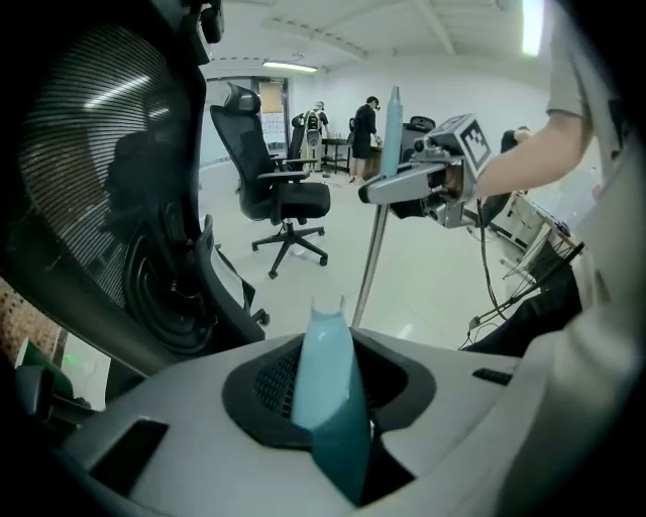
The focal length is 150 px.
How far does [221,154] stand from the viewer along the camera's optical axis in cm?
282.4

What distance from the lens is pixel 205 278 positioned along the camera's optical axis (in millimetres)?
228

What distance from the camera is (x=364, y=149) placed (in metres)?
2.46

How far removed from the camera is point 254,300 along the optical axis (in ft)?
2.90

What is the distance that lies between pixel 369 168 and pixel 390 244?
85.35 inches

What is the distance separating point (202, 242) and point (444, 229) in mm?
2246

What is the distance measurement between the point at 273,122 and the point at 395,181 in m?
4.72

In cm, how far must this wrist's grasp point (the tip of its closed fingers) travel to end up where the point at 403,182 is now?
16.4

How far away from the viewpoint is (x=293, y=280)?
1.02 metres

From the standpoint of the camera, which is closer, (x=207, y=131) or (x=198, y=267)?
(x=198, y=267)

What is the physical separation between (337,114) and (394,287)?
13.599ft

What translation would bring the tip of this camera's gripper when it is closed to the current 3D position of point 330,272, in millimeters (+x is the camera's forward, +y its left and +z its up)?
(977, -33, -76)

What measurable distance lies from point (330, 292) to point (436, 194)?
0.84 meters

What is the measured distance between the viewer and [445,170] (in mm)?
142

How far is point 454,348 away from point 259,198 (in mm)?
1441

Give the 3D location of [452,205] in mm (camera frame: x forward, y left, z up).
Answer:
(169, -177, 68)

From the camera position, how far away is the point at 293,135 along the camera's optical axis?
1.65 metres

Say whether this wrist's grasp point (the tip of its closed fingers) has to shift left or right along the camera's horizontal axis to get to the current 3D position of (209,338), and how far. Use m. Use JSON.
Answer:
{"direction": "left", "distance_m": 0.255}

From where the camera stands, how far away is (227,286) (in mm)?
299

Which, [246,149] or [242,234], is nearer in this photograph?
[246,149]

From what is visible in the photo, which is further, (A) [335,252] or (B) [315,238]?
(B) [315,238]

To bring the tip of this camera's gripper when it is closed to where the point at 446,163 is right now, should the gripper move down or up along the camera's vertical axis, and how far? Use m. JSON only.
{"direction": "up", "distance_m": 0.163}

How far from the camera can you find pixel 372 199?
17.2cm

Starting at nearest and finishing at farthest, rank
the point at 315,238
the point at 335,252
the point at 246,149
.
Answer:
the point at 246,149 < the point at 335,252 < the point at 315,238

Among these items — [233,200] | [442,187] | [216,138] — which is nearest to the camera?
[442,187]

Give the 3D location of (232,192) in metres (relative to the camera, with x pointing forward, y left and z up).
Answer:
(2.455, 1.703, 1.145)

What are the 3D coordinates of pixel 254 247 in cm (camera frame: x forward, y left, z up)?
(122.2, 59.2, 5.3)
